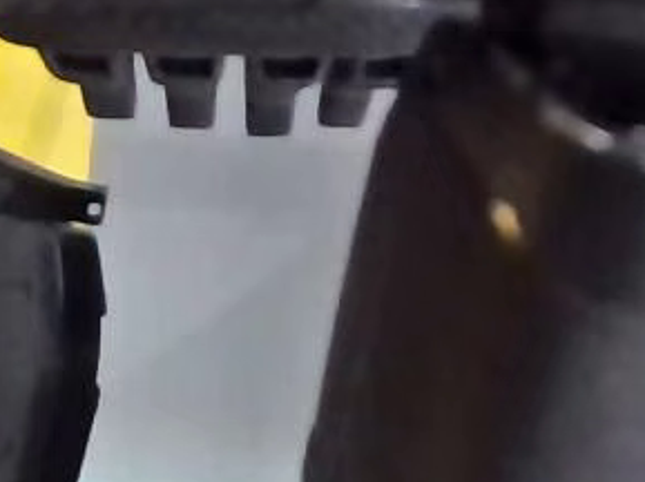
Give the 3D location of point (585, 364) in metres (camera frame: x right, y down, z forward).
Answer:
(0.018, 0.009, 0.051)

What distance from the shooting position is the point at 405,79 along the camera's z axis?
6.6cm

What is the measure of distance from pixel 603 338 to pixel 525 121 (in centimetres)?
1.6

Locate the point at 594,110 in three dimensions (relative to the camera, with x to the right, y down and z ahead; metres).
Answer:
(0.022, -0.011, 0.057)

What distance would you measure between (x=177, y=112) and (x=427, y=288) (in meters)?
0.100

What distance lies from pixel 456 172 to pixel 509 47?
11 mm

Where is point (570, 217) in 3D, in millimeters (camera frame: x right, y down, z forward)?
(17, -2, 49)

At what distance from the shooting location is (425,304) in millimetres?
60

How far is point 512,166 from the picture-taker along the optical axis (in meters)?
0.052

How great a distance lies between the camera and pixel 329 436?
7.6cm

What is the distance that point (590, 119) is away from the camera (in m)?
0.054

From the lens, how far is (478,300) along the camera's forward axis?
5.5cm

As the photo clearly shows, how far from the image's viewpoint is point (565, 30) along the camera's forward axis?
0.054 metres

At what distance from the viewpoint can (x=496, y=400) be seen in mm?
54

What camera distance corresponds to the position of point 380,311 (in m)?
0.067
